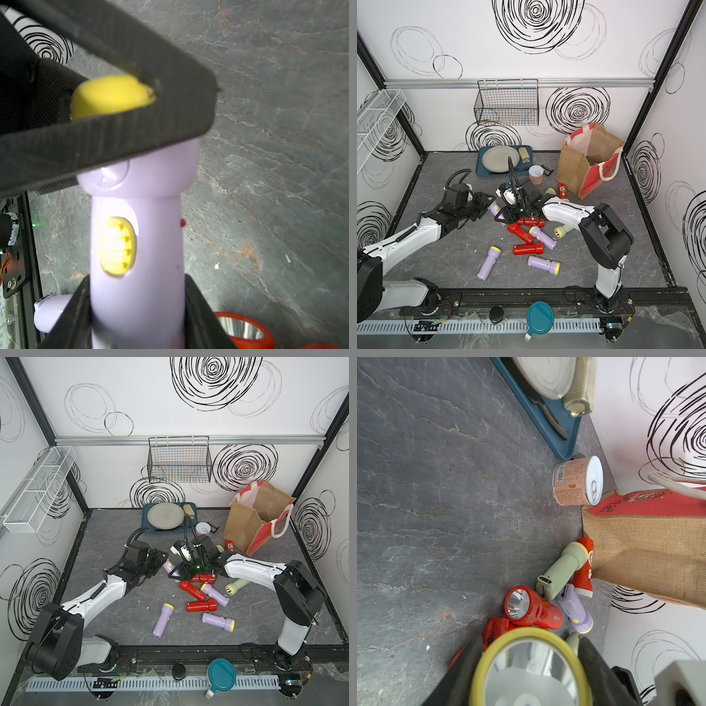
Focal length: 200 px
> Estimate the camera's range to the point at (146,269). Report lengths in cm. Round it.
~6 cm.
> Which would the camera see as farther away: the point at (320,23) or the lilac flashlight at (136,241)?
The point at (320,23).
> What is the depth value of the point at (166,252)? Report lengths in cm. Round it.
~7 cm.
